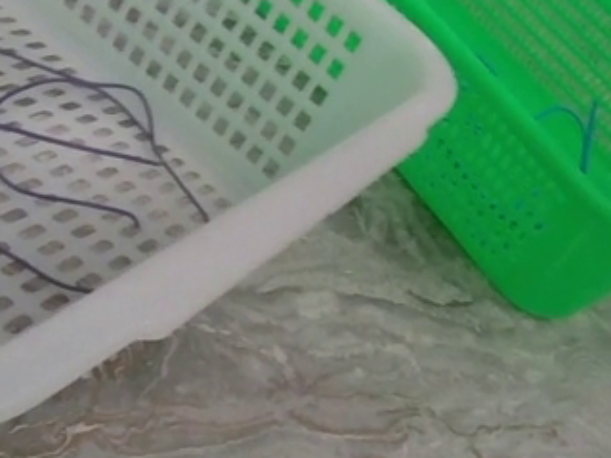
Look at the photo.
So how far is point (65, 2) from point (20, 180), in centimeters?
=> around 11.2 centimeters
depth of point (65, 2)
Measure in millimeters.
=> around 382 millimeters
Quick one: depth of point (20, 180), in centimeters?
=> around 31.2 centimeters
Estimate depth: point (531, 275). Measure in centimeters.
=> around 36.6 centimeters
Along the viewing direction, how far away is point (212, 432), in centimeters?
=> around 27.3 centimeters
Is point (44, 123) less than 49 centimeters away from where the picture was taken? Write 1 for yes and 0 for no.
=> 1
